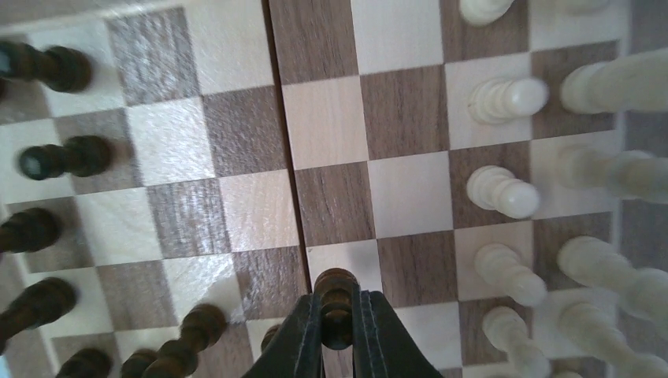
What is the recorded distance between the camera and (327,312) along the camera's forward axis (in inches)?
3.12

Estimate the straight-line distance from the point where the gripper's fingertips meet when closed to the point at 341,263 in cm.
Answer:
3.9

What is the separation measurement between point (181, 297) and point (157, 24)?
0.348 ft

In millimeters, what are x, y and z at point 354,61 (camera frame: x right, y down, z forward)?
(7, -46, 119)

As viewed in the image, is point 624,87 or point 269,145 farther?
point 269,145

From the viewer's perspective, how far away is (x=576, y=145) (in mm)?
121

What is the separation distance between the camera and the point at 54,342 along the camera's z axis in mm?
149

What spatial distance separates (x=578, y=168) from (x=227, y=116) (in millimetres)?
125

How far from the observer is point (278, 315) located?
0.140 metres

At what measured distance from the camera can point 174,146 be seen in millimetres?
128

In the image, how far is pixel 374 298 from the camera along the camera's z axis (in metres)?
0.081

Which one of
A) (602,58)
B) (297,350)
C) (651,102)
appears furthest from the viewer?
(602,58)

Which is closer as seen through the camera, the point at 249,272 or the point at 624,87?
the point at 624,87

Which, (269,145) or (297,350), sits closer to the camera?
(297,350)

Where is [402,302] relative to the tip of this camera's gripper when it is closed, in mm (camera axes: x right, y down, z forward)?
(25, 11, 42)

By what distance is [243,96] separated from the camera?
0.403 ft

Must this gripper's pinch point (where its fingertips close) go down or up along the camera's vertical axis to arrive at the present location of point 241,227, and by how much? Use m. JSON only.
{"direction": "up", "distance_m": 0.020}

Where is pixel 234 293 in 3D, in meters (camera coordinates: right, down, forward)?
(-0.042, 0.042, 0.139)

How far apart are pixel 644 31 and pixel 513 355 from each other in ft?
0.394

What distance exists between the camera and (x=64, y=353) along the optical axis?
0.492 feet

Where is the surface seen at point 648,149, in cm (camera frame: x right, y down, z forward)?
(11.4, -1.6, 12.2)

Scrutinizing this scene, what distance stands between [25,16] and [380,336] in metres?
0.161

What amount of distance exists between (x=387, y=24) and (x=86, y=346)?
0.602 feet

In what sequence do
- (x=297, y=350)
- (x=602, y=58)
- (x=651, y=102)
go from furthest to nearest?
(x=602, y=58)
(x=651, y=102)
(x=297, y=350)

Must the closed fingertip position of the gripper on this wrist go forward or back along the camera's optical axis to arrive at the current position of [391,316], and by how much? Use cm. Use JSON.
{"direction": "back", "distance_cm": 2.4}

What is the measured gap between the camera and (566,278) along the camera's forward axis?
0.133 metres

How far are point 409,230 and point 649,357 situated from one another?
0.083m
